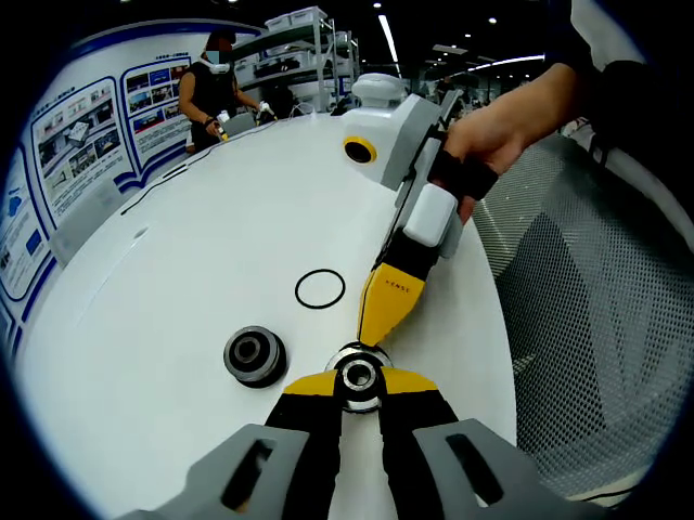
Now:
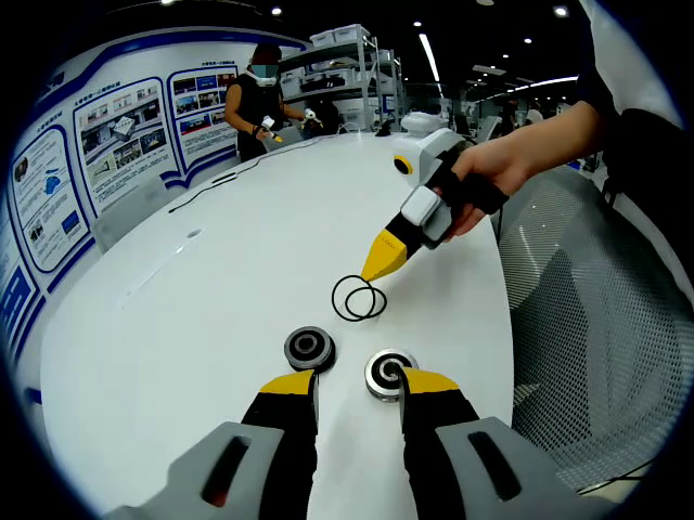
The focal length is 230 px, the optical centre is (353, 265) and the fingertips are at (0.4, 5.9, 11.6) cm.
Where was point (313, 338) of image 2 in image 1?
[256, 342]
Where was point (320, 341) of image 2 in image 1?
[264, 346]
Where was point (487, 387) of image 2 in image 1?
[480, 387]
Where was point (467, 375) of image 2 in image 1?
[452, 374]
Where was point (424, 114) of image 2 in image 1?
[386, 76]
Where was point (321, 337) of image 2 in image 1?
[265, 340]
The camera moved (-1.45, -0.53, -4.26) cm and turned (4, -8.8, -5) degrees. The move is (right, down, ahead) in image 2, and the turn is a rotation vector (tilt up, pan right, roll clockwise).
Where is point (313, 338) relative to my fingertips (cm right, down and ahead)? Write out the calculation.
Same point in image 1: (256, 342)
Lens distortion: too large to triangulate
Depth ≈ 18.5 cm
Right of the camera ≈ -3.4 cm
Down from the camera ≈ 6.2 cm
From the fingertips = (right, down, depth) - fingertips = (-3.4, 6.2, 18.5) - (0.4, 5.9, 11.6) = (-3.8, 0.3, 6.9) cm
If I closed now, would that point be between the fingertips? no
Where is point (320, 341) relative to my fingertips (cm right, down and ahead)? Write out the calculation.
Same point in image 1: (264, 346)
Lens distortion: too large to triangulate
Depth ≈ 18.6 cm
Right of the camera ≈ -2.8 cm
Down from the camera ≈ 6.5 cm
From the fingertips = (right, down, depth) - fingertips = (-2.8, 6.5, 18.6) - (0.4, 5.9, 11.6) = (-3.2, 0.6, 7.0) cm
If I closed now, would that point be between the fingertips? no
